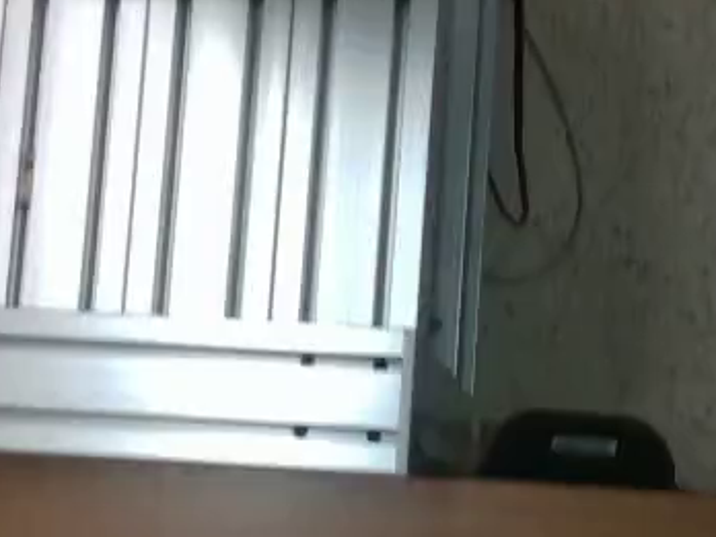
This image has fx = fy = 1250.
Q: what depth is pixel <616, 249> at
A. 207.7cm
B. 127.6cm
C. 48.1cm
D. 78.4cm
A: B
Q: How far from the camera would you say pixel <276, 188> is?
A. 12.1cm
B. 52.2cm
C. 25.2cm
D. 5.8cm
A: B
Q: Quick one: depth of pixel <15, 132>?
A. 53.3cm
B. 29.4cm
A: A
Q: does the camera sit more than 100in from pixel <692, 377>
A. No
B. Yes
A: A
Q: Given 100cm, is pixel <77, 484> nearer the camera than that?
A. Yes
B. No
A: A
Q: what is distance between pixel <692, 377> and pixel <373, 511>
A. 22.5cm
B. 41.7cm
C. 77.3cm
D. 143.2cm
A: C
